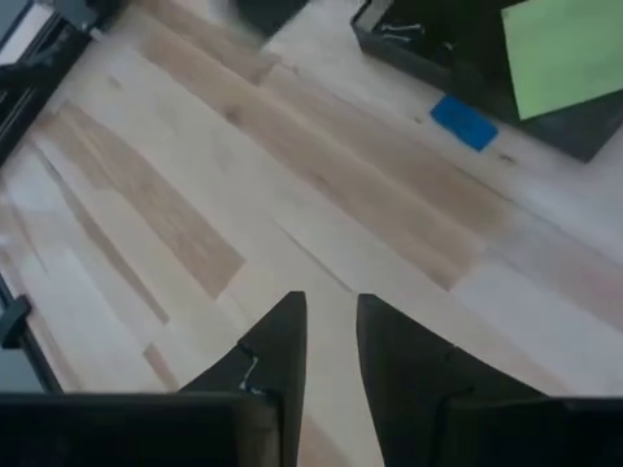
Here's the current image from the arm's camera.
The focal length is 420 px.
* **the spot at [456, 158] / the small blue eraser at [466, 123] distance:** 0.03 m
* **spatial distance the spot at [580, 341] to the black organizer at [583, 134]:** 0.14 m
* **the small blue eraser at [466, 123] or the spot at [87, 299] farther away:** The spot at [87, 299]
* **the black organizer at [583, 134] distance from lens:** 0.29 m
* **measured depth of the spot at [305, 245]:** 0.36 m
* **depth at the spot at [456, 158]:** 0.33 m
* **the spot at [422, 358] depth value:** 0.07 m
